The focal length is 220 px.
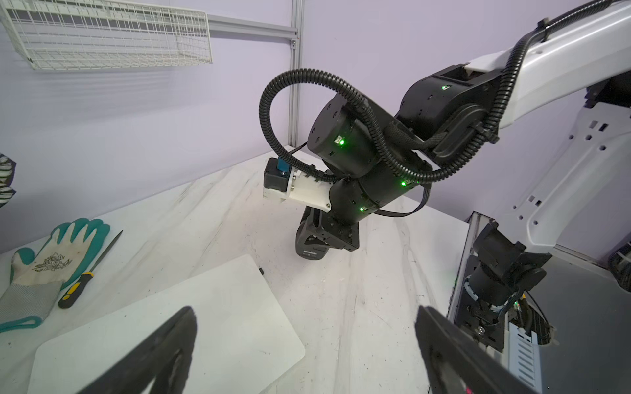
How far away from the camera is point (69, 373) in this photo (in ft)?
0.951

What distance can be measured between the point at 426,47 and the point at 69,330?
3.026 feet

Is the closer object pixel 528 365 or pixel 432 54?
pixel 528 365

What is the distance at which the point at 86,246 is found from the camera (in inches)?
16.97

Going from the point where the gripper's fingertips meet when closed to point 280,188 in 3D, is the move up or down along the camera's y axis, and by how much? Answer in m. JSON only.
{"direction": "up", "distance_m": 0.057}

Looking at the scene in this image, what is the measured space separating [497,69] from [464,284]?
39.4cm

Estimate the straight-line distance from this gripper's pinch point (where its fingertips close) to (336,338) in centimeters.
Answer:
30.9

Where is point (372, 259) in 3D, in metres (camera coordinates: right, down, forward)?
(0.137, 0.136, 0.493)

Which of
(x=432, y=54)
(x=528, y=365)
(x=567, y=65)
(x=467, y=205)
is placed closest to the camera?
(x=567, y=65)

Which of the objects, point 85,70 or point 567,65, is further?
point 85,70

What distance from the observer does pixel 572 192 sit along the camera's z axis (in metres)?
0.288

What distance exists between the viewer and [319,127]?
0.230 m

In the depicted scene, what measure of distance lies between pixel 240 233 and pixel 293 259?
142 millimetres

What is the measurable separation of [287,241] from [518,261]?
0.414 metres

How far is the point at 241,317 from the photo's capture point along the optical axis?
355 mm

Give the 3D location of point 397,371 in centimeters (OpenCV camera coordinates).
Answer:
(12.7, 24.3, 32.5)

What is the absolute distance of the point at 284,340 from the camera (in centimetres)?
33.2

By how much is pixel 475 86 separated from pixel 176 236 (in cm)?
56.4

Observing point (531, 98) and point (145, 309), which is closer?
point (531, 98)

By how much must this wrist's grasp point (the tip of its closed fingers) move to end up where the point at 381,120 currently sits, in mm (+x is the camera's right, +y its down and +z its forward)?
(66, -115, 112)

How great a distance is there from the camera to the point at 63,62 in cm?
40.7

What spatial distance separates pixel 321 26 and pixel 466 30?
43.6cm

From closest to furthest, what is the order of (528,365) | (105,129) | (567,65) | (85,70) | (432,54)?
1. (567,65)
2. (528,365)
3. (85,70)
4. (105,129)
5. (432,54)

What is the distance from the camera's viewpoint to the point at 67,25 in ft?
1.274

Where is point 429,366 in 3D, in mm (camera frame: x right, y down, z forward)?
(48, 64, 88)

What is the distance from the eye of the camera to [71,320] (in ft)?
1.118

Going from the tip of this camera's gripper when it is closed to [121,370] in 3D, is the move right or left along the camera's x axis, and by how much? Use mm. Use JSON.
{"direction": "left", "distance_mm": 53}
